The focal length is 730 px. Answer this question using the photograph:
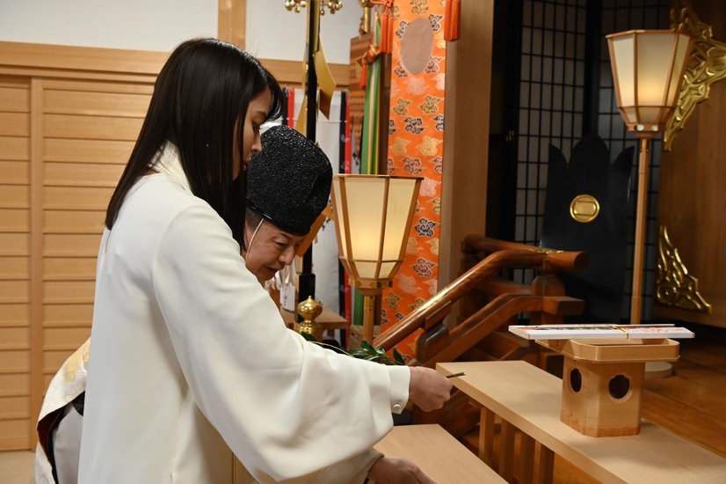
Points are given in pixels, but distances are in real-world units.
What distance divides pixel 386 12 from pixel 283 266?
3.97 meters

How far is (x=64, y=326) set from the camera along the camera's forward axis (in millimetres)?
5816

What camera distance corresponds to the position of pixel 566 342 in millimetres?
1995

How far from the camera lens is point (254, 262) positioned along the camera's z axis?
205 centimetres

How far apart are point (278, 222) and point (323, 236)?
13.7ft

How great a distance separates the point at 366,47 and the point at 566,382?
4.41 m

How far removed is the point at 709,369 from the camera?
553cm

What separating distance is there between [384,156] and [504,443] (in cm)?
352

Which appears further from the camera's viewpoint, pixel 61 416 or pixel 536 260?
pixel 536 260

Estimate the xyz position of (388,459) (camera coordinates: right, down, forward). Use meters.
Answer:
(0.07, 0.57, 1.90)

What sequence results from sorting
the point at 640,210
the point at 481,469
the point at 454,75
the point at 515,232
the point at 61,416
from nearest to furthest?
the point at 61,416 → the point at 481,469 → the point at 640,210 → the point at 454,75 → the point at 515,232

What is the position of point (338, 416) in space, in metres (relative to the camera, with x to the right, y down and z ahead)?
(-0.05, 0.34, 1.42)

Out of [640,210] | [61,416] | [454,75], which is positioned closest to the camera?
[61,416]

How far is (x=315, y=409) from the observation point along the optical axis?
4.56 feet

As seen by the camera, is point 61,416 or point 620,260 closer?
point 61,416

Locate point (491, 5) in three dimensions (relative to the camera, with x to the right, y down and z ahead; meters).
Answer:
(0.96, -1.75, 5.40)

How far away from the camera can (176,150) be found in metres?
1.46

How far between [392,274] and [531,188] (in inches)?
175

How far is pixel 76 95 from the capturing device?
579 cm

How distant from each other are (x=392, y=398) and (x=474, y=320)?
2.81 metres

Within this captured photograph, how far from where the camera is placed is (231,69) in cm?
146

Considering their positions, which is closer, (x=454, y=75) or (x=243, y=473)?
(x=243, y=473)

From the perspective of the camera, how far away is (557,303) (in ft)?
13.5
